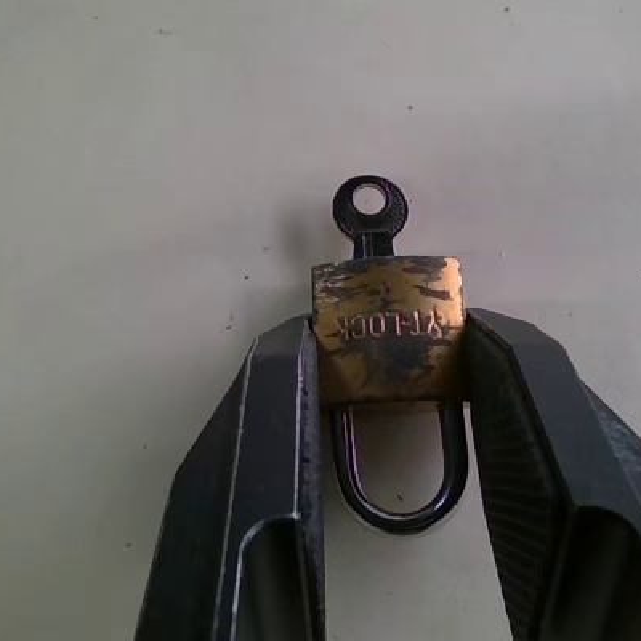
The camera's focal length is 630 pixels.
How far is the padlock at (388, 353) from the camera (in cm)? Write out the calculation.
Physical size: about 5.6 cm
Edge pixels: (385, 179), (393, 532)
Size in pixels = sqrt((393 - 385)^2 + (532 - 179)^2) = 353 px
Distance from the camera = focal length * physical size / size in pixels = 630 * 5.6 / 353 = 10.0 cm
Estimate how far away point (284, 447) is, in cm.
6.7
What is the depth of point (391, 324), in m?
0.094
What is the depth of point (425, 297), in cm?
9.5
